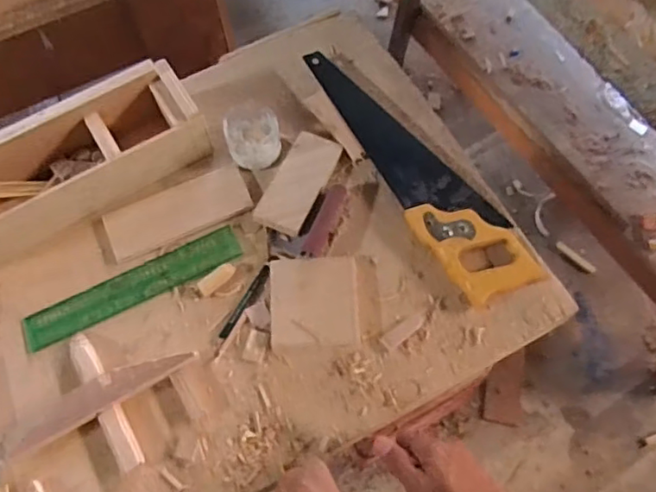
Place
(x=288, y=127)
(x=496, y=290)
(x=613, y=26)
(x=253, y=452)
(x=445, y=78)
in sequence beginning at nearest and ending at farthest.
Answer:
(x=253, y=452) < (x=496, y=290) < (x=288, y=127) < (x=613, y=26) < (x=445, y=78)

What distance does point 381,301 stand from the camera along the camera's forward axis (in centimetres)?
65.8

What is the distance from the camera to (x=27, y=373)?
620mm

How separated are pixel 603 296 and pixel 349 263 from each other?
1.10 metres

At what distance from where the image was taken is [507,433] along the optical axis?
1334 mm

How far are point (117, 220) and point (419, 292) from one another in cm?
36.5

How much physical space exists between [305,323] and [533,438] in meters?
0.92

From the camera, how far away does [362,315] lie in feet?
2.13

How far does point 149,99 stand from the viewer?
28.03 inches

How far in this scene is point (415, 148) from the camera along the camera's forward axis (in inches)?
28.77

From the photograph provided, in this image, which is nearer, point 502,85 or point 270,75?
point 270,75

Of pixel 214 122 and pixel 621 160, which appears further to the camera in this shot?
pixel 621 160

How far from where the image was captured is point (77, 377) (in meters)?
0.61

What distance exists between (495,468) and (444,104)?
103.2 centimetres

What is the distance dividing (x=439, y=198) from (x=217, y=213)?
0.878 ft

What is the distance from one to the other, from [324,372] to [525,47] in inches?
63.49

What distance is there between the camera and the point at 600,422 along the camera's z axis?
1359 mm

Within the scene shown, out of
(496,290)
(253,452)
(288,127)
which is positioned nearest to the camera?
(253,452)

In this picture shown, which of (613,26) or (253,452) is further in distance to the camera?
(613,26)

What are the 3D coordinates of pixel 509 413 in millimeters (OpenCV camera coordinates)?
(422, 390, 1359)

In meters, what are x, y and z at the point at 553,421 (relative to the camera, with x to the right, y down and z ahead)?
(0.523, 0.407, 1.355)

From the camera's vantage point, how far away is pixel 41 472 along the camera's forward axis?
57.3 cm

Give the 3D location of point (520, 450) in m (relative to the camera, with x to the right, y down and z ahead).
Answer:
(0.433, 0.459, 1.313)
